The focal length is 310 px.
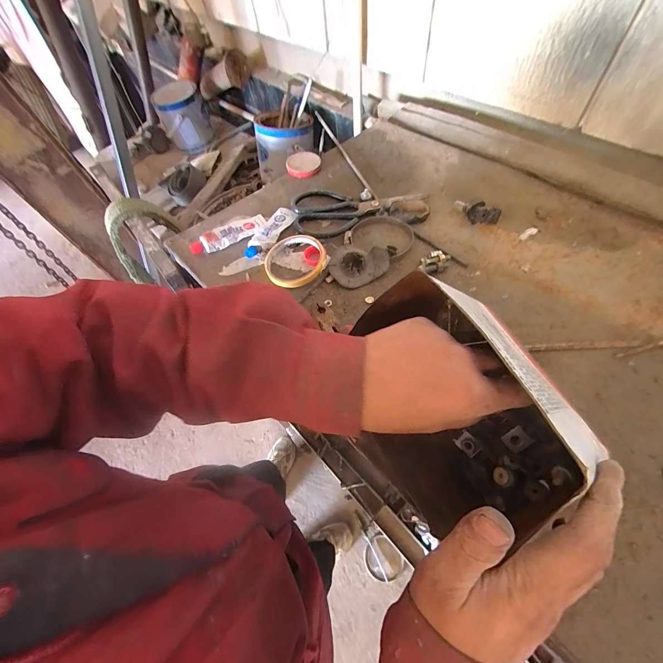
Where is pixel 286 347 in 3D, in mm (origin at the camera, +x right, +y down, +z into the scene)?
(-29, 10, 201)

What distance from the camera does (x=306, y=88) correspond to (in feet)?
2.680

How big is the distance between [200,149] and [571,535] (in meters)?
1.389

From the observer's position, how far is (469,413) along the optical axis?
186mm

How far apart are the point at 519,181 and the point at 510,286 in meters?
0.232

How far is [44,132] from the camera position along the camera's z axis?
2.705ft

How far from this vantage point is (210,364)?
0.664 feet

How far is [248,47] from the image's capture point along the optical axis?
1.016 metres

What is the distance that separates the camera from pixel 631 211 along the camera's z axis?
449 mm

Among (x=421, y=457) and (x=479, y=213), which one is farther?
(x=479, y=213)

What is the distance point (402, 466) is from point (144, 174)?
140.6cm

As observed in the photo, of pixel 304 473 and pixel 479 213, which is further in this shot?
pixel 304 473

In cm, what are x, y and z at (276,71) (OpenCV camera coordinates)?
(-18.5, -86.8, 103.4)

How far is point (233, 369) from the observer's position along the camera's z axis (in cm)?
20.0

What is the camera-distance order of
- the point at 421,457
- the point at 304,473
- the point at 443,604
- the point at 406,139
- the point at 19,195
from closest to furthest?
the point at 443,604, the point at 421,457, the point at 406,139, the point at 19,195, the point at 304,473

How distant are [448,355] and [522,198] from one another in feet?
1.446

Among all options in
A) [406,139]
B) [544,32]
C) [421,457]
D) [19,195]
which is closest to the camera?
[421,457]

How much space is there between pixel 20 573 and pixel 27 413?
0.308 feet

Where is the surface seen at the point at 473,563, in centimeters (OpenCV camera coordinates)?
(7.5, 12.2, 16.3)

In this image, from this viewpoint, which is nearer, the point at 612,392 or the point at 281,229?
the point at 612,392

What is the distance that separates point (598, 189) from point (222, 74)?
1.142m

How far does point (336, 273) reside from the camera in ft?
1.388

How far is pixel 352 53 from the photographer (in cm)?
69.0
